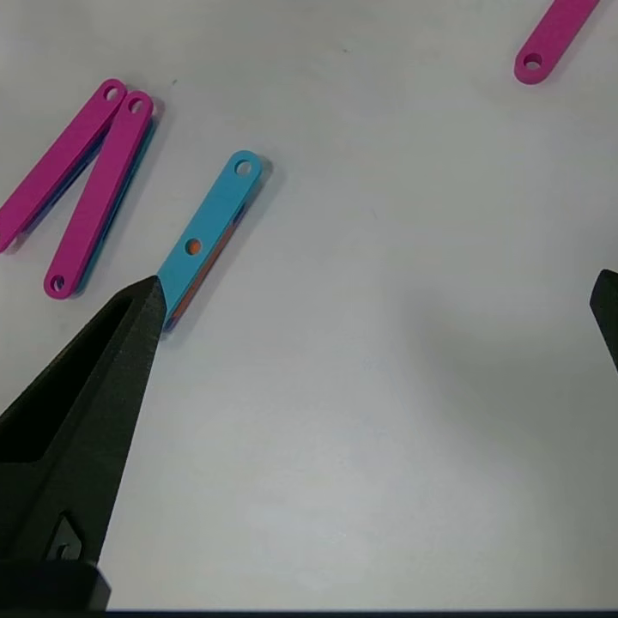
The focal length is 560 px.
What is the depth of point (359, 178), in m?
0.296
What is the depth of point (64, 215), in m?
0.335
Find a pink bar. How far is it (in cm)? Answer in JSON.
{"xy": [136, 112], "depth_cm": 32.1}
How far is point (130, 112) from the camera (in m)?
0.326
